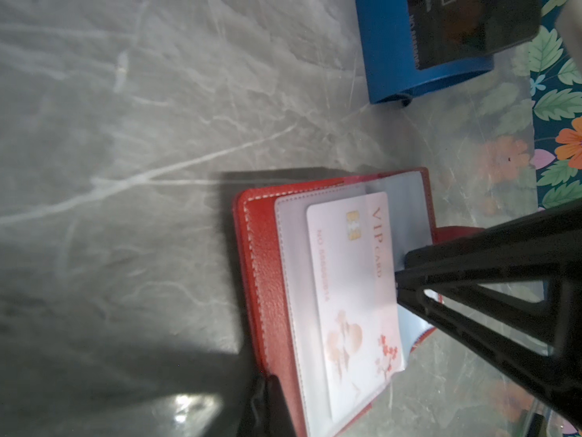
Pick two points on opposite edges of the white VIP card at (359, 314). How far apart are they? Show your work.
True size ~ 9.0 cm
Endpoints: (346, 198), (369, 400)
Apparent size = sqrt((369 - 346)**2 + (400 - 198)**2) = 203 px
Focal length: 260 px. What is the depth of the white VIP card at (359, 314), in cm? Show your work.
Distance = focal length * true size / apparent size = 260 * 9.0 / 203 = 11.5 cm
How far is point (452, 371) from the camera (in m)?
0.21
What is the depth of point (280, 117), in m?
0.11
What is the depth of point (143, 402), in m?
0.07
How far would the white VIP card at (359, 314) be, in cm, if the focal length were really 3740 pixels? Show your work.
Distance = focal length * true size / apparent size = 3740 * 9.0 / 203 = 165.8 cm
